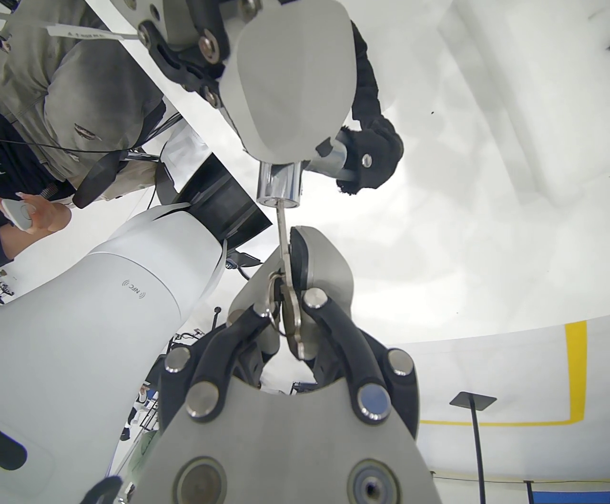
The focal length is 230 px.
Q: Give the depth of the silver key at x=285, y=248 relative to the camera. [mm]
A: 105
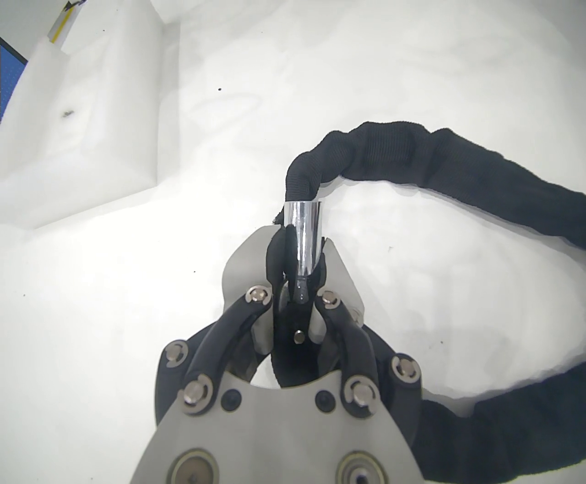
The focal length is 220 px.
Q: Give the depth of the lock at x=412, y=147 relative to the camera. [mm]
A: 120
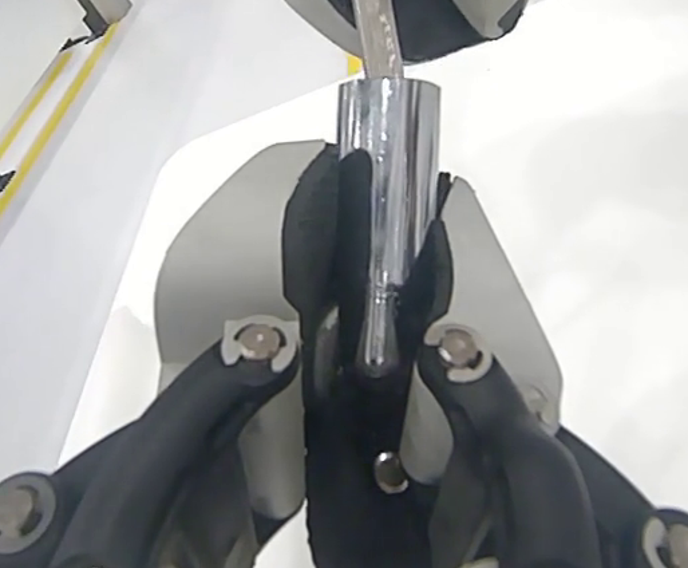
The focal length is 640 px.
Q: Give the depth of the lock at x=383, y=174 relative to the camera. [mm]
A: 108
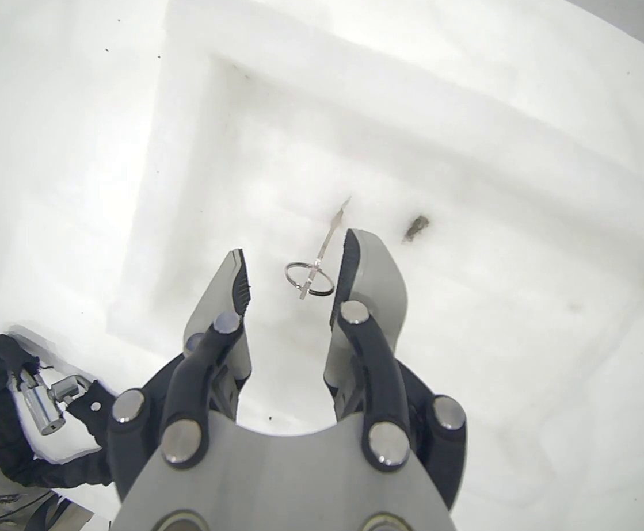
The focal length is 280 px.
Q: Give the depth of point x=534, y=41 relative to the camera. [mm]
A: 116
